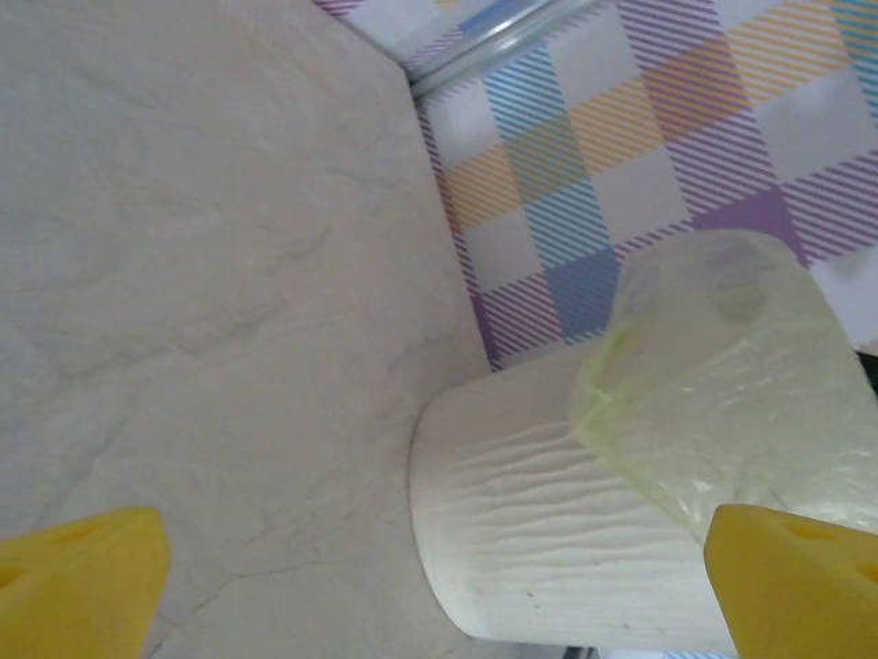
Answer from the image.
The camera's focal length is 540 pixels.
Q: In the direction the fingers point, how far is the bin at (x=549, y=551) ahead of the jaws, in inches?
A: About 7.3 inches.
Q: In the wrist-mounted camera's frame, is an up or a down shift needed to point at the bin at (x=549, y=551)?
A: Down.
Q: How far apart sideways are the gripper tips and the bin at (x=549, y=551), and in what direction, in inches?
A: Right by 3.1 inches.
